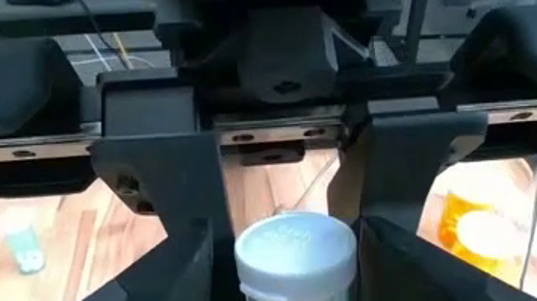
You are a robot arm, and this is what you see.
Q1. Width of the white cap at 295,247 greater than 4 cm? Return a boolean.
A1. false

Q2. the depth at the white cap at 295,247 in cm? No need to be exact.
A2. 10 cm

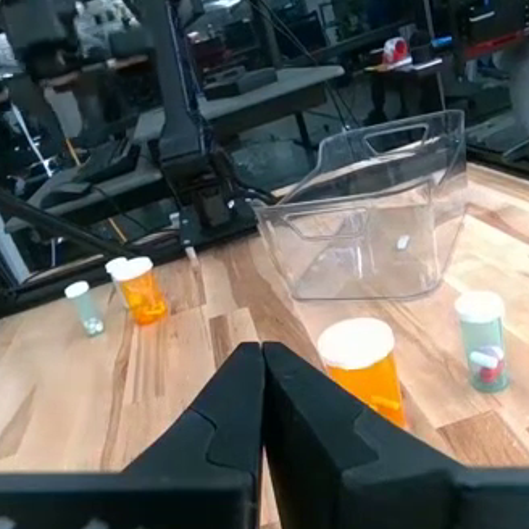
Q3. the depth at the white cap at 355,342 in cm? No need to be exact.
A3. 32 cm

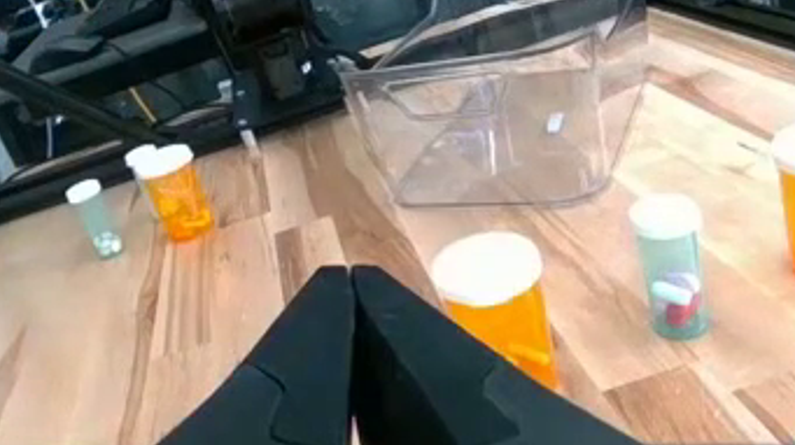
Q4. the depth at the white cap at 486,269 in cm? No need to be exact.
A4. 32 cm

